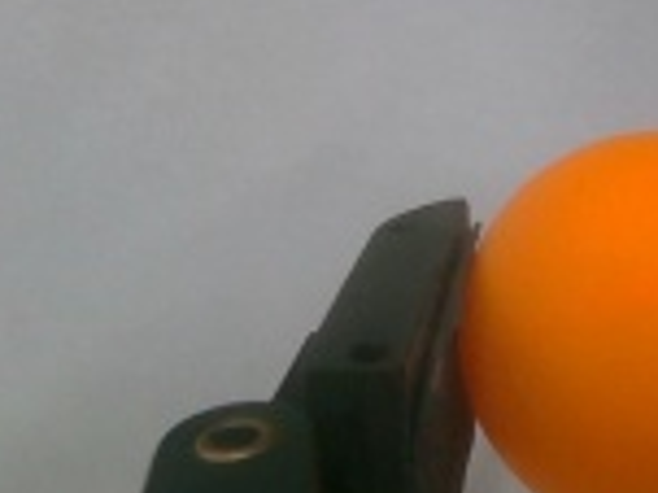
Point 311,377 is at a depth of 72 mm.
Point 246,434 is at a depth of 72 mm.
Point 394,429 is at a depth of 70 mm.
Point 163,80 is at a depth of 188 mm.
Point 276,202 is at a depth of 174 mm.
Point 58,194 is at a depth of 174 mm.
